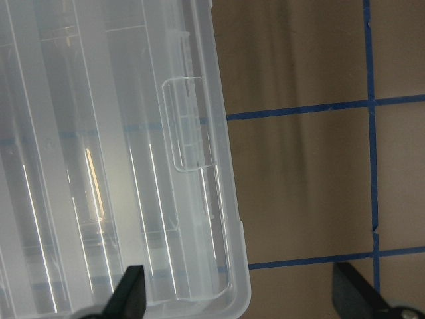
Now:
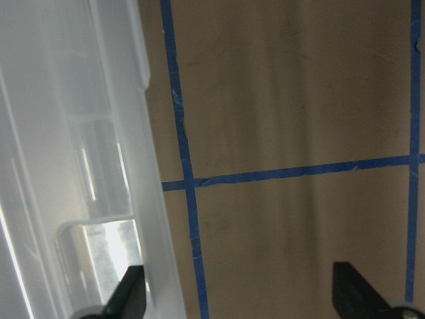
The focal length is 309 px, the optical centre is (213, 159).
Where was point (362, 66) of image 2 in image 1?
[331, 38]
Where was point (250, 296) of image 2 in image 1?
[256, 205]
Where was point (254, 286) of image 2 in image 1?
[259, 198]
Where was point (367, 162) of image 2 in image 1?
[338, 105]
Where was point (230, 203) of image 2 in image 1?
[242, 134]
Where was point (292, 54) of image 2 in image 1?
[284, 29]
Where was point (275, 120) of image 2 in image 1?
[274, 74]
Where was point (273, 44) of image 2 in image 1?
[271, 22]
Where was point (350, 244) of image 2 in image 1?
[329, 166]
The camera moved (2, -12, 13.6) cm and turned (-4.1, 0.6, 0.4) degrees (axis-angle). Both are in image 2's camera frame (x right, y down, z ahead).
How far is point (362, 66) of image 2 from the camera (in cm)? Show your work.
Same point in image 1: (331, 38)
Lens distortion: small
Without the rotation = (331, 38) rotated by (4.1, -0.6, -0.4) degrees = (330, 11)
Parallax in y = 11 - 66 = -55 px
Pixels from centre = 11 - 159 = -148 px
Depth = (focal length × move down - pixels from centre × move ahead) / parallax = (309 × (-12) - (-148) × 13.6) / (-55) = (-3708 - (-2012.8)) / (-55) = -1695.2 / (-55) = 30.8 cm
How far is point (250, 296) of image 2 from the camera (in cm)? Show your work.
Same point in image 1: (256, 205)
Lens distortion: small
Without the rotation = (256, 205) rotated by (4.1, -0.6, -0.4) degrees = (253, 182)
Parallax in y = 182 - 296 = -114 px
Pixels from centre = 182 - 159 = 23 px
Depth = (focal length × move down - pixels from centre × move ahead) / parallax = (309 × (-12) - 23 × 13.6) / (-114) = (-3708 - 312.8) / (-114) = -4020.8 / (-114) = 35.3 cm
